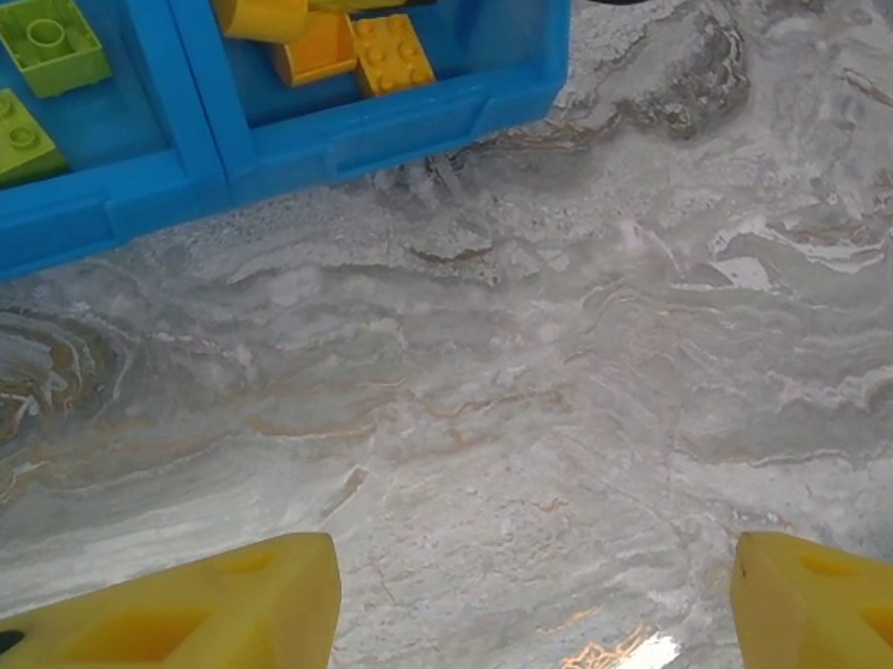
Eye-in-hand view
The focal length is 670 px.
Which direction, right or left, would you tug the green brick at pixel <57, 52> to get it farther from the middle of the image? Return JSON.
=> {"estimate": "left"}
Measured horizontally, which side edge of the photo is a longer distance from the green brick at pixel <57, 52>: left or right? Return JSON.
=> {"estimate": "right"}
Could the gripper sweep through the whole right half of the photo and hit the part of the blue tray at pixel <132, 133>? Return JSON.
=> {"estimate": "no"}
